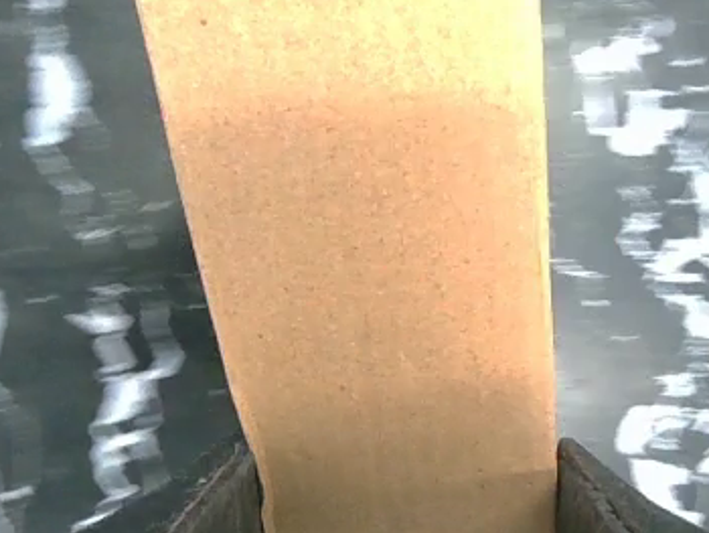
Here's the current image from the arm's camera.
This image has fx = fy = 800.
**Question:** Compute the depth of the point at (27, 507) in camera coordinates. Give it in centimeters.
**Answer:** Around 26.5 cm

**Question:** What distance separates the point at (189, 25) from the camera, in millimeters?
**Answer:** Around 108 mm

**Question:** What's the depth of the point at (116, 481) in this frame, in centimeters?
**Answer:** Around 26.8 cm

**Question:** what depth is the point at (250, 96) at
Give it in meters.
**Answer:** Around 0.111 m

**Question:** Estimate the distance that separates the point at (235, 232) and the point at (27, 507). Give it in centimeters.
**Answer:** Around 19.4 cm

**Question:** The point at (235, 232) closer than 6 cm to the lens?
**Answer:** No

